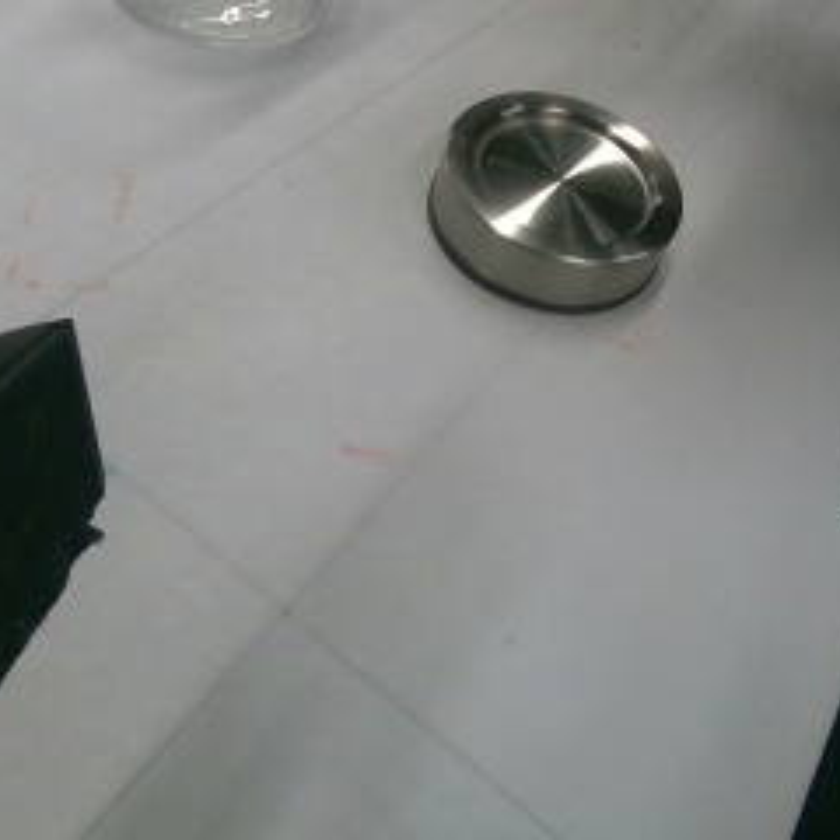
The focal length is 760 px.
Question: How broad is the lid? [centimetres] Digits only.
Answer: 6.8

Question: camera to the lid distance pls
[centimetres] Digits only.
Answer: 21.5

